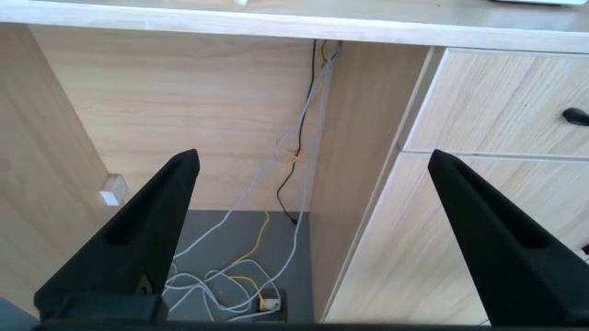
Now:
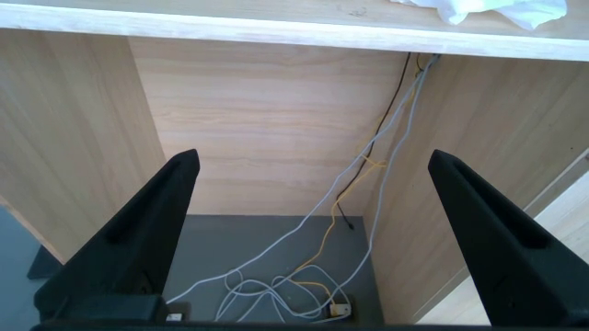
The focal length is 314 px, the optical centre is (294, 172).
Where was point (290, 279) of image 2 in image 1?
[224, 273]
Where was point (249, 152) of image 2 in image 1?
[179, 145]
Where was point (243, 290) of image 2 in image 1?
[175, 283]
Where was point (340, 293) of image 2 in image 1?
[271, 288]
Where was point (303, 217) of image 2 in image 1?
[246, 212]
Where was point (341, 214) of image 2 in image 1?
[283, 209]
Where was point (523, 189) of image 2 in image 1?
[366, 178]
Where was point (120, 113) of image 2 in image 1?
[20, 104]
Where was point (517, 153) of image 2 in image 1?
[365, 141]
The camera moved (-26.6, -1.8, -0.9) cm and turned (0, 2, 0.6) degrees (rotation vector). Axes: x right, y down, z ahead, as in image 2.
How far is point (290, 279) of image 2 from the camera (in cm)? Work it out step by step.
Match in image 1: (224, 273)
Lens distortion: small
Corrected for the turn = (224, 273) rotated by (0, -2, -0.6) degrees = (213, 275)
Parallax in x = 213 − 290 = -77 px
Pixels from centre = 213 − 294 = -81 px
Depth = (focal length × move right − pixels from centre × move ahead) / parallax = (314 × (-26.6) − (-81) × (-0.9)) / (-77) = (-8352.4 − 72.9) / (-77) = -8425.3 / (-77) = 109.4 cm
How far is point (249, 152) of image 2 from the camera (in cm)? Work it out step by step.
Match in image 1: (179, 145)
Lens distortion: small
Corrected for the turn = (179, 145) rotated by (0, -2, -0.6) degrees = (166, 146)
Parallax in x = 166 − 249 = -83 px
Pixels from centre = 166 − 294 = -128 px
Depth = (focal length × move right − pixels from centre × move ahead) / parallax = (314 × (-26.6) − (-128) × (-0.9)) / (-83) = (-8352.4 − 115.2) / (-83) = -8467.6 / (-83) = 102.0 cm
